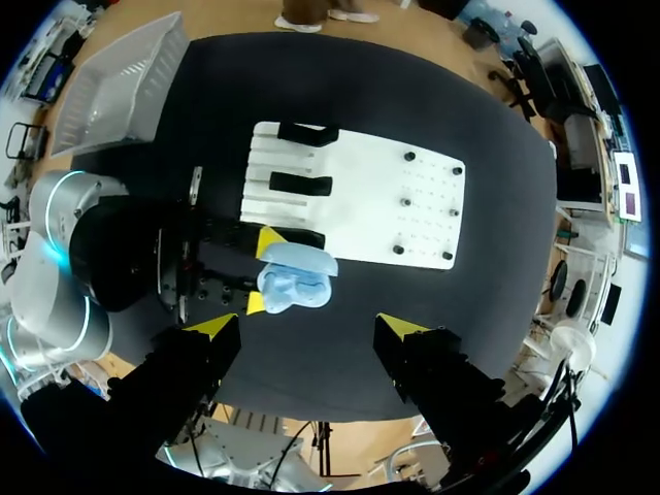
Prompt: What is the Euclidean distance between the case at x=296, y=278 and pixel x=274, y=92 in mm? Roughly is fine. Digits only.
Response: 249

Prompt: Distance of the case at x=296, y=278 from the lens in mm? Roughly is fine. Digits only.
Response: 137

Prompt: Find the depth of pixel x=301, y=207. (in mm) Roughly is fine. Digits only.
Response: 257

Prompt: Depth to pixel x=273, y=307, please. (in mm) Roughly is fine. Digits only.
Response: 138

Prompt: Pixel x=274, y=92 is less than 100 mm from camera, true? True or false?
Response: false

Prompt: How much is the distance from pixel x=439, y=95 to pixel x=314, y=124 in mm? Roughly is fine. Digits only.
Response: 210

